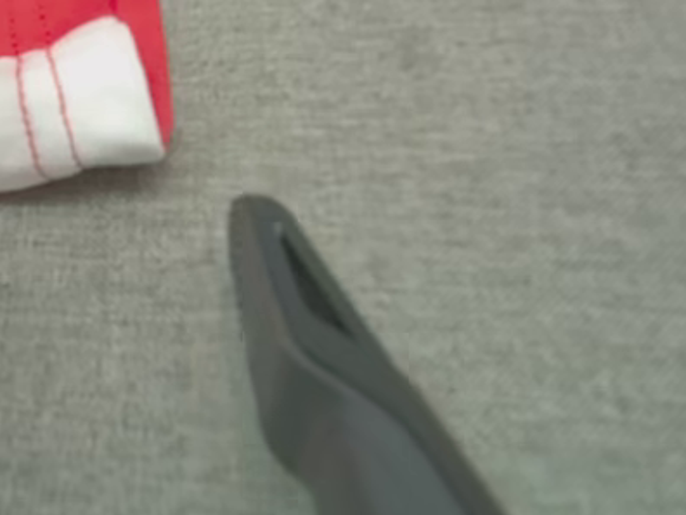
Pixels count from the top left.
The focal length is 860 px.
**Give the depth of point (679, 21) relative to the camera.**
Around 142 millimetres

**I want to know how far point (21, 170) is from the camera.**
Around 110 millimetres

**Is point (433, 127) nearer the camera than point (78, 106), or is it the reverse?**
Point (78, 106)

**Distance of point (472, 188) from the lens?**
Around 124 millimetres

